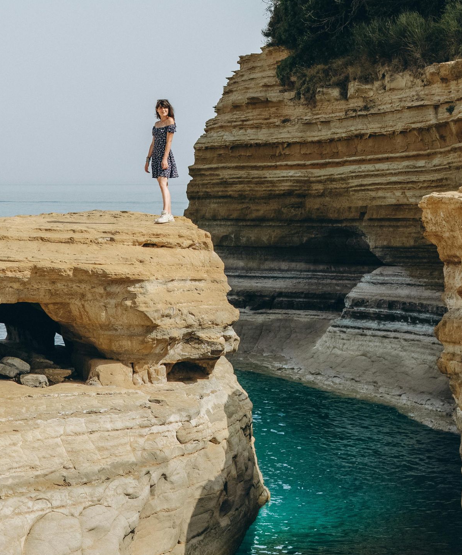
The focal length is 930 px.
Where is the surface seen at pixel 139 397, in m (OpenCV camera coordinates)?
(-1.03, 1.35, 10.36)

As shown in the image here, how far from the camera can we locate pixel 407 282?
23.3m

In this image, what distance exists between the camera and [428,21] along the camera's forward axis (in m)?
23.4

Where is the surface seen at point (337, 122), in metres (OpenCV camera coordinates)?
(2.74, -3.96, 24.19)

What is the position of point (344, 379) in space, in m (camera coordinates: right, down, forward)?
(2.80, 2.52, 22.87)

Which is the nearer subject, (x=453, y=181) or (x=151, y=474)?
(x=151, y=474)

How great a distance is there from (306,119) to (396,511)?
13670 mm

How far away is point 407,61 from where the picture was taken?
22.8m

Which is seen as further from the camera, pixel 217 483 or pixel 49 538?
pixel 217 483

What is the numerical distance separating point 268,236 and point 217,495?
1692cm

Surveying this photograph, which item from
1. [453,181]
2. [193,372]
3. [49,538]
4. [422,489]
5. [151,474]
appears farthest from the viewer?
[453,181]

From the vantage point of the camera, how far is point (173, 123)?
13.4m

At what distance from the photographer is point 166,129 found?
13.4 metres

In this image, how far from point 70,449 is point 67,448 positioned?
0.12ft

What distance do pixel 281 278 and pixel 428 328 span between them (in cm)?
669

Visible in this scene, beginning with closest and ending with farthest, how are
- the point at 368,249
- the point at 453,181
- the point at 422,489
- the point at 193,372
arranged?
the point at 193,372 < the point at 422,489 < the point at 453,181 < the point at 368,249

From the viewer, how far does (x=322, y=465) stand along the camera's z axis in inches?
631

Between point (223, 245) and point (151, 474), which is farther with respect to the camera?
point (223, 245)

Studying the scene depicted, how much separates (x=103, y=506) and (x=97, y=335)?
107 inches

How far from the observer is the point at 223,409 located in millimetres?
11760

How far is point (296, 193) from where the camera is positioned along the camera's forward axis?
2594 cm

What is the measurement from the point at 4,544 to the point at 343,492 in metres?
7.77

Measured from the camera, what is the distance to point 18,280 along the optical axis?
10296 mm
